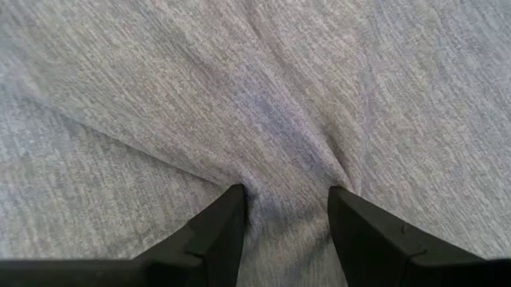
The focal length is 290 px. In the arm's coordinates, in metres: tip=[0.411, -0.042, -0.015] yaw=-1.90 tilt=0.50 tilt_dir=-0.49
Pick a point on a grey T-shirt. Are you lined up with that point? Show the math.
Grey T-shirt: at (287, 206)
Going straight down, the gripper lands at: (285, 206)
Offset right in the picture ≈ -0.001 m
Offset up in the picture ≈ 0.001 m
Picture right, in the arm's axes = (cos(yaw), sin(yaw)) = (cos(-1.90), sin(-1.90)) = (-0.323, -0.946)
Picture up, in the arm's axes = (-sin(yaw), cos(yaw)) = (0.946, -0.323)
Move = offset right · picture right + offset up · picture up = -0.001 · (-0.323, -0.946) + 0.001 · (0.946, -0.323) = (0.001, 0.001) m
Target = tip + move = (0.411, -0.042) + (0.001, 0.001) = (0.412, -0.041) m
Distance to move = √(0.001² + 0.001²) = 0.001 m
Lined up (within 0.02 m)? 0.001 < 0.02, so yes
